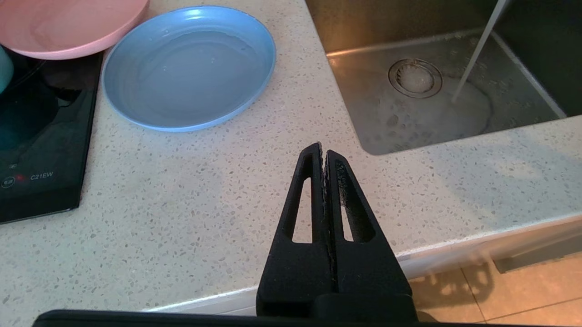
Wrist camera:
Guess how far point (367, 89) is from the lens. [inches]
Roughly 25.5 inches.
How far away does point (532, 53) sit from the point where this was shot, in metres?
I'd estimate 0.641 metres.
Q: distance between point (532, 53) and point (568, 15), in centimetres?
They're about 8.9 centimetres apart.
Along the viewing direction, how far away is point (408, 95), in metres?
Roughly 0.637 metres.
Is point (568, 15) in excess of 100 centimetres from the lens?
No.
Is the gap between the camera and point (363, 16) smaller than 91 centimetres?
Yes.
